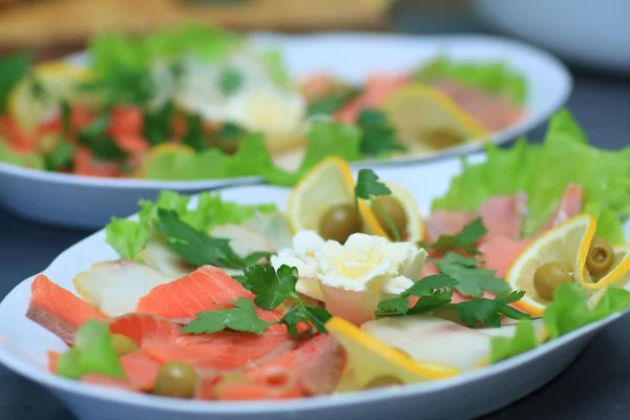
Give me the range from the camera to the green herb garnish at column 441, row 301.

685 millimeters

So how far away from us is the smoked salmon slice at column 218, row 349 in this picture?

662 millimeters

what depth is the parsley sprig at column 265, row 299 at

687 millimeters

The lemon slice at column 380, row 359 closer than 1000 millimeters to the lens?

yes

The surface at column 567, row 318 nearer to the lens than the surface at column 75, row 225?

yes

Which object lies further away from the lens, the glossy fish slice at column 58, row 309 or the surface at column 504, row 229?

the surface at column 504, row 229

Please estimate how far the lemon slice at column 380, row 359 lies from the green herb garnish at column 441, row 301.

72 millimeters

With the white fish fillet slice at column 433, row 340 as zero, what's the depth of the surface at column 51, row 234?

232 millimeters

